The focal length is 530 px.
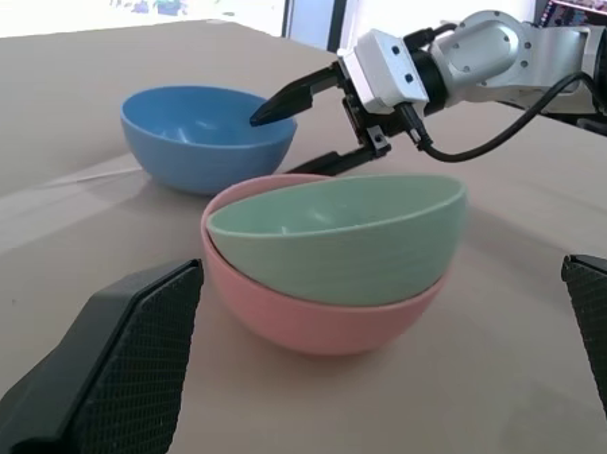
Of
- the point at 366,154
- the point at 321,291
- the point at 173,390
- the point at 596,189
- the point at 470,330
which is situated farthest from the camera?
the point at 596,189

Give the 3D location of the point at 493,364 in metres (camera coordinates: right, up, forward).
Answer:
(0.106, -0.078, 0.292)

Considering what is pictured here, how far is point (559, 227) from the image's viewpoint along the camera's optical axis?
0.458m

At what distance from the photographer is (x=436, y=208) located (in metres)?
0.236

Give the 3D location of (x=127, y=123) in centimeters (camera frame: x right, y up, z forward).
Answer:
(-13.1, 7.8, 40.7)

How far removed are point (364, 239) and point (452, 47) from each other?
0.729 ft

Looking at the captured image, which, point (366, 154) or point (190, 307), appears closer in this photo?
point (190, 307)

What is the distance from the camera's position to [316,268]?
0.770 feet

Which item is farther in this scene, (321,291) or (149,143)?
(149,143)

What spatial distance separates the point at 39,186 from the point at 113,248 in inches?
4.16

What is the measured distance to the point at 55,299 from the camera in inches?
11.94

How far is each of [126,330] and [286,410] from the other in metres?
0.188

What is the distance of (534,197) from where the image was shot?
51.3cm

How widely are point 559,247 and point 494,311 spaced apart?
12.8cm

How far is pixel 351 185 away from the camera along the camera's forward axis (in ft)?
1.105

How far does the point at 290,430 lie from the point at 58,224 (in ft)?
0.752

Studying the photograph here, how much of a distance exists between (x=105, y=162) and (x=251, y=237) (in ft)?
0.874

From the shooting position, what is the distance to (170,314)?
0.283 feet

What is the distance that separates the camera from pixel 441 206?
23.8cm

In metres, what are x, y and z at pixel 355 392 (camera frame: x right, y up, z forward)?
(0.026, -0.082, 0.259)

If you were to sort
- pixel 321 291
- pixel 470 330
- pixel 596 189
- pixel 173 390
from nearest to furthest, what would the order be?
pixel 173 390, pixel 321 291, pixel 470 330, pixel 596 189

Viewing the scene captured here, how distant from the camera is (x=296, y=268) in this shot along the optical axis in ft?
0.776
